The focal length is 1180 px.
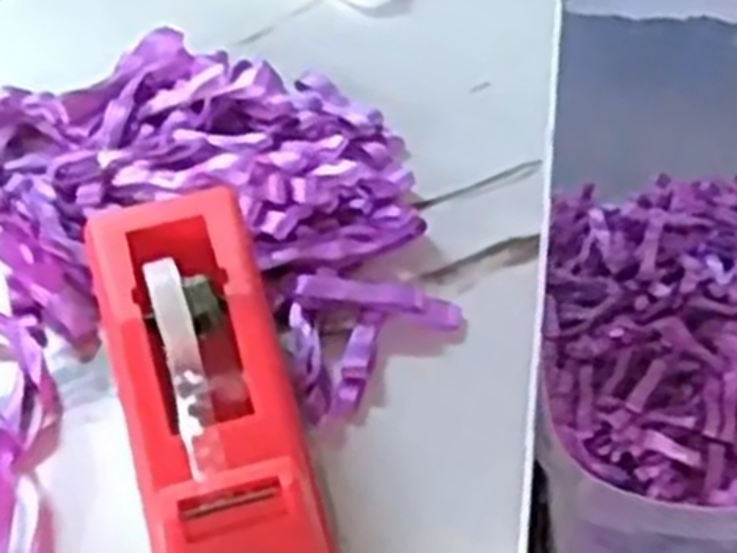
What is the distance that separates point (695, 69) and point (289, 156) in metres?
1.549

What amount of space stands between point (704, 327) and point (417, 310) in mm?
417

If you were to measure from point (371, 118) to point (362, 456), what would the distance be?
0.192 m

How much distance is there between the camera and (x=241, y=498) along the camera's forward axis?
35.9 cm

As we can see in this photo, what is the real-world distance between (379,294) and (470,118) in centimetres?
14.1

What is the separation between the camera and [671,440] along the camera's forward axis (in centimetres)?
78.2

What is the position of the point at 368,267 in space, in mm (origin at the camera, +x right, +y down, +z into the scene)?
(0, -3, 516)

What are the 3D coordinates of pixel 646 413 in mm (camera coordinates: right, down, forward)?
(188, 93, 793)

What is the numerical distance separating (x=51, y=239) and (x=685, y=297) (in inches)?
20.29

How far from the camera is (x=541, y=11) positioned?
2.114ft

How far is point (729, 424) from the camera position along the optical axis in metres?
0.786

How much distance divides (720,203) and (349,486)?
60.6 centimetres

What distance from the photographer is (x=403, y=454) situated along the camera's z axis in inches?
17.77

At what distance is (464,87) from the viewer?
0.607 meters

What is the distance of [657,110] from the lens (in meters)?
1.973

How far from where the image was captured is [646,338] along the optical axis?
84.0 cm

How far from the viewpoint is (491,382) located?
47.0 centimetres

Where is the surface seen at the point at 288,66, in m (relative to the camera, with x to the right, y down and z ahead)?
(-0.041, -0.106, 0.610)
